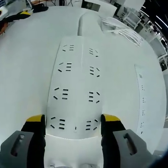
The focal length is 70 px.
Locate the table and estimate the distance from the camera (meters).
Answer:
[14,80], 0.113 meters

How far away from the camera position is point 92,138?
0.417ft

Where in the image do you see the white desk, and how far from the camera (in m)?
(14,87), 0.110 m

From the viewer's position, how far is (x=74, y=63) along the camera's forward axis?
125 mm

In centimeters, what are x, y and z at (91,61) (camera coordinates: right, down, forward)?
(1.5, -4.4, 13.8)

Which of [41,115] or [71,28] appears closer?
[41,115]

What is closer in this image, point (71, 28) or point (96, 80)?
point (96, 80)

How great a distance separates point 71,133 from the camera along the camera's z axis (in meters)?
0.087

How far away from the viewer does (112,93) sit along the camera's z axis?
164 millimetres

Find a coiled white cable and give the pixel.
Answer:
(123,32)

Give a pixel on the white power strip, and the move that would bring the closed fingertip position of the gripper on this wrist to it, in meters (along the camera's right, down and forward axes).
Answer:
[75, 94], offset (-0.005, -0.039, -0.020)

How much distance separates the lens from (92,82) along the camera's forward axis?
12.5cm

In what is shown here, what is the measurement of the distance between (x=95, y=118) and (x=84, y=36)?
22.2cm

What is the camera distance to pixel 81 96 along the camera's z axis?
0.110 metres

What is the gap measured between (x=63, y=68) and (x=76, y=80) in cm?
3.2

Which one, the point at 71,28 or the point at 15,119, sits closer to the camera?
the point at 15,119

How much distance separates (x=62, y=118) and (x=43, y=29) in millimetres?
262

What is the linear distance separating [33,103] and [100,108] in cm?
12.6

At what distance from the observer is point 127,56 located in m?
0.225

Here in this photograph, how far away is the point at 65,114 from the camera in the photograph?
96mm

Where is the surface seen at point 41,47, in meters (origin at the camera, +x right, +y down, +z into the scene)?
(-0.106, -0.095, 0.152)
